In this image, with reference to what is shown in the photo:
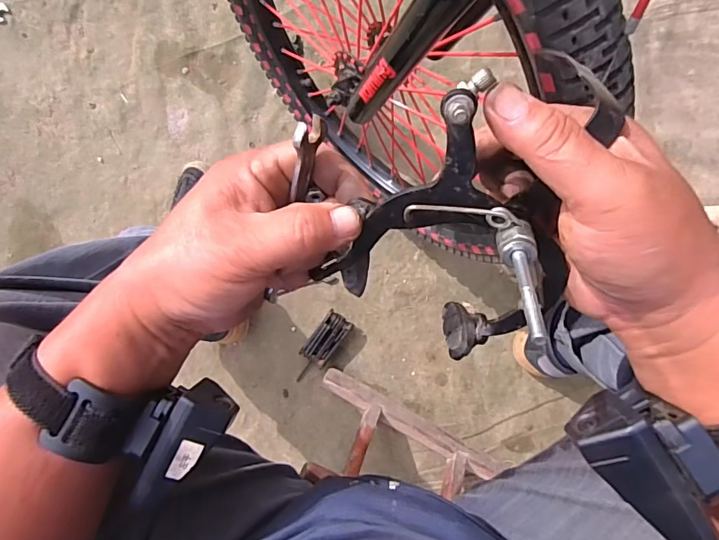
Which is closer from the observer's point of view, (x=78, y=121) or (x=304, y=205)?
(x=304, y=205)

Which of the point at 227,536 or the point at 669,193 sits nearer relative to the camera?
the point at 669,193

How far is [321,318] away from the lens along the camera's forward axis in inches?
29.64

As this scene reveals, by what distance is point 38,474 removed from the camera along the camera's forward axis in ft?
0.744

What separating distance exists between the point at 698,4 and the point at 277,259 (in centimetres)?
79.6

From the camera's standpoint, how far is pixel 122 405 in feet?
0.781

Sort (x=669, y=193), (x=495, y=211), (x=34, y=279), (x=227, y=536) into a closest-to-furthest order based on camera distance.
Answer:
(x=669, y=193), (x=495, y=211), (x=227, y=536), (x=34, y=279)

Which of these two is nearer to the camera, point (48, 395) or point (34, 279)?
point (48, 395)

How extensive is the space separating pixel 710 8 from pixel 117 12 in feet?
2.864

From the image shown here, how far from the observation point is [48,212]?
73.4cm

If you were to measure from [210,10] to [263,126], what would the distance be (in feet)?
0.634

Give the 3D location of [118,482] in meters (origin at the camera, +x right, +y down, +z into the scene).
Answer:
(-0.144, 0.125, 0.281)

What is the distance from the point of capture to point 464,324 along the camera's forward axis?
27.9cm

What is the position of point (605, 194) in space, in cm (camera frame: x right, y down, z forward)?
(9.0, -2.8, 17.9)

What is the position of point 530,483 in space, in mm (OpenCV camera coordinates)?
(129, 162, 378)

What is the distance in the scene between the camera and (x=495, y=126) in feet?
0.622

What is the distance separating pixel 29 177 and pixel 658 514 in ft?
2.851

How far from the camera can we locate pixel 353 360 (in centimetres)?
75.6

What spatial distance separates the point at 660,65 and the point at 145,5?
30.48 inches

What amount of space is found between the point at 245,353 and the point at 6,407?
0.541 m

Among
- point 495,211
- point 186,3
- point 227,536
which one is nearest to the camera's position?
point 495,211

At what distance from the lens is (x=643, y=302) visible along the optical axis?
0.672 ft

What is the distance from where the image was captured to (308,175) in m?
0.241
